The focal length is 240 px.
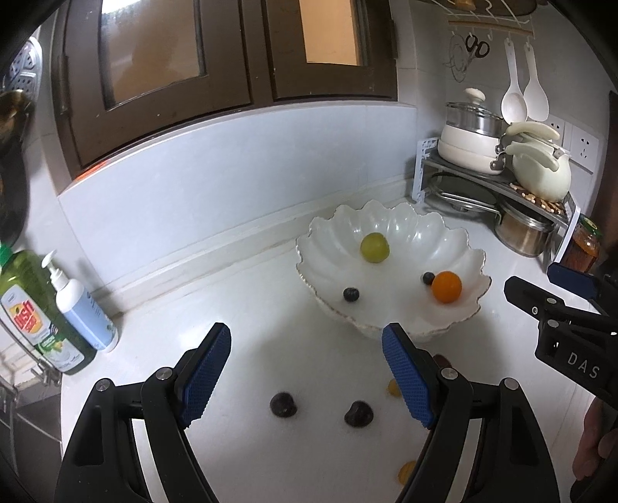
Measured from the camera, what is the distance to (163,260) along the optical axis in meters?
0.36

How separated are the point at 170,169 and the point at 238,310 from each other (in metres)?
0.24

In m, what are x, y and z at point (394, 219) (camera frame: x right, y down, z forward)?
(0.159, -0.078, 0.406)

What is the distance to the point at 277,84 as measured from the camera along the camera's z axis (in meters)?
0.35

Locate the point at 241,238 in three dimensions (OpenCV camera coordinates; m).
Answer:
(-0.115, -0.043, 0.413)

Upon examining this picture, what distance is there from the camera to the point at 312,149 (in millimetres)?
403

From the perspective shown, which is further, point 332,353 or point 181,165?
point 181,165

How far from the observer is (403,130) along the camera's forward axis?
48.4cm

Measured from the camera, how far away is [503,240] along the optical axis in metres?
0.40

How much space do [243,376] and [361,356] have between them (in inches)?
5.67

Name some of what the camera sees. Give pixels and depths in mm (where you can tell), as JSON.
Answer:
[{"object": "orange fruit", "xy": [447, 286], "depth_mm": 282}, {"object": "white scalloped bowl", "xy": [324, 240], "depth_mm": 383}, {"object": "green fruit", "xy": [373, 248], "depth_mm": 359}, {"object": "white pump bottle", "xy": [83, 305]}, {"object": "green dish-soap bottle", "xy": [37, 309]}]

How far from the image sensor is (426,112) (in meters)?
0.48

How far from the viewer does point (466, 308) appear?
0.24 m

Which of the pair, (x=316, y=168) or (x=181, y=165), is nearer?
(x=181, y=165)

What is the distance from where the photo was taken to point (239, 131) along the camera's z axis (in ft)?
1.05

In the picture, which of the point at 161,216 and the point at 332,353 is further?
the point at 161,216

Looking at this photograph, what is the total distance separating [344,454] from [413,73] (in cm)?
74.4

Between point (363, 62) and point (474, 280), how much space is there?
53.7 cm
